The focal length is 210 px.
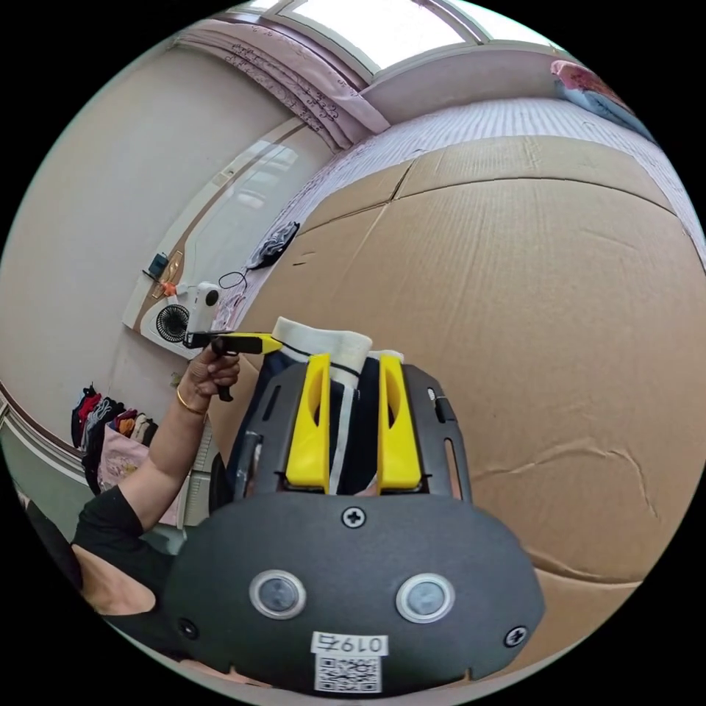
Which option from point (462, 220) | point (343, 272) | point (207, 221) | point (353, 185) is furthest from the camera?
point (207, 221)

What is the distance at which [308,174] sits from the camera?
178.1 cm

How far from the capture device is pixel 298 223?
1.22 meters

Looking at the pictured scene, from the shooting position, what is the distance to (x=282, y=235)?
1158 millimetres

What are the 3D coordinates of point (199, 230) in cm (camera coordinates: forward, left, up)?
(134.4, 138.7, 115.7)

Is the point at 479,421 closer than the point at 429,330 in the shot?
Yes

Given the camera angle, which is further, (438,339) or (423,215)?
(423,215)

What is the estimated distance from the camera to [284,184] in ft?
5.51

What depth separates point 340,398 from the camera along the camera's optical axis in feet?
0.96

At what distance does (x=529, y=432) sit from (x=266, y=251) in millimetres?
1452

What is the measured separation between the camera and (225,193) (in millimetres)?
1371

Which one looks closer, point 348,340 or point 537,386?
point 537,386

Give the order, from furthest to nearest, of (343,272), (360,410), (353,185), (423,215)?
(353,185), (343,272), (423,215), (360,410)

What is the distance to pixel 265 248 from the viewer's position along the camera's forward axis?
1.14m

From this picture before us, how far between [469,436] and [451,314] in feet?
0.62

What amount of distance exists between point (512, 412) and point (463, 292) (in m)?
0.21

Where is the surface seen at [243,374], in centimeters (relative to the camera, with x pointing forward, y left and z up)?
(73.7, 42.4, -6.3)

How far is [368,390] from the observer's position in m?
0.29

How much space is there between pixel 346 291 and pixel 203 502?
7.581 ft

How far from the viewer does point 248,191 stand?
4.901ft

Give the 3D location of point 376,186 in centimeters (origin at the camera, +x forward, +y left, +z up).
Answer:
(72.0, -10.4, 75.5)

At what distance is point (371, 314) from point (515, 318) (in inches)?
10.77

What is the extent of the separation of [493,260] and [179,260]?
2.15 m
